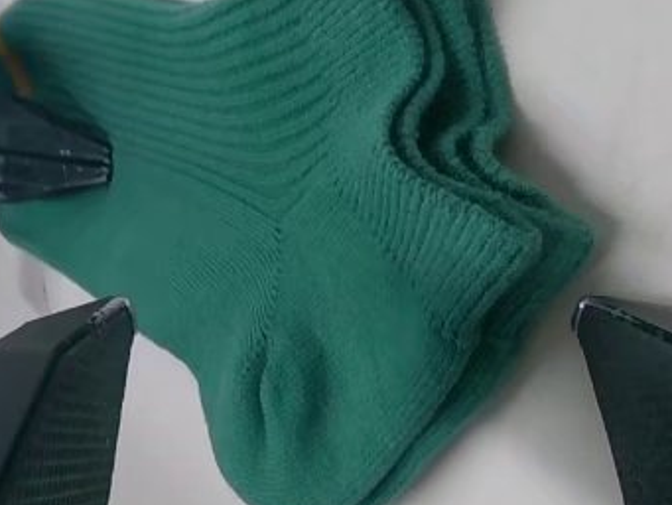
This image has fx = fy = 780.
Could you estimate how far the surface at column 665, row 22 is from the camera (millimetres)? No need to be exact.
Estimated at 104 mm.

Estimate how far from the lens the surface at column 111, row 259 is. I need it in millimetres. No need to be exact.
Somewhere near 213 mm.

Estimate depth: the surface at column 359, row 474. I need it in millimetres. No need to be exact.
That's 131 mm.

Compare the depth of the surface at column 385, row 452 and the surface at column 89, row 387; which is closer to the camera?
The surface at column 89, row 387 is closest.

